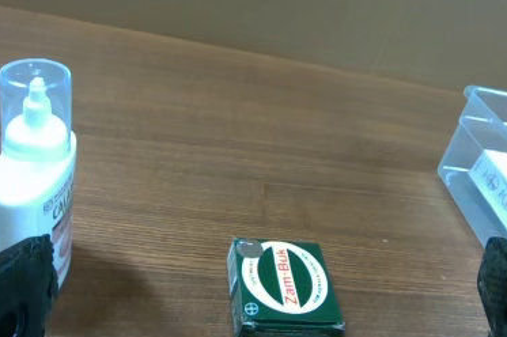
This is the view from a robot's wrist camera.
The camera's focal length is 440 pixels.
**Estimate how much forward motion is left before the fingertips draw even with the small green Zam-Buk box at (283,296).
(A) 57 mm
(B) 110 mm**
(B) 110 mm

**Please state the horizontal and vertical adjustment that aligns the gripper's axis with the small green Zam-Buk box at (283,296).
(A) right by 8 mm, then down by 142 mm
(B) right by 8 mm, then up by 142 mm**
(A) right by 8 mm, then down by 142 mm

